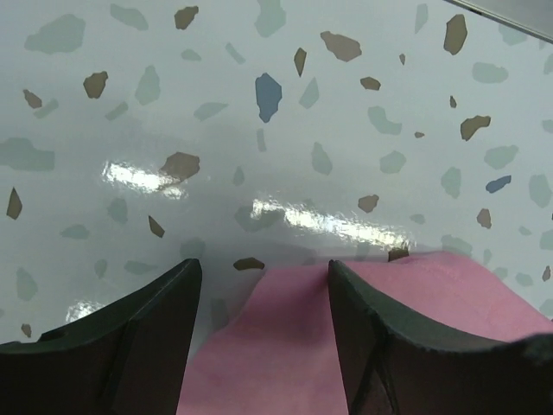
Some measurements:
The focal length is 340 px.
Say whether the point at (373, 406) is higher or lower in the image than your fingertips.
lower
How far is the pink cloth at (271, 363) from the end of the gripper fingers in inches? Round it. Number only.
2
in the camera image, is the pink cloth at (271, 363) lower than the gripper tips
yes
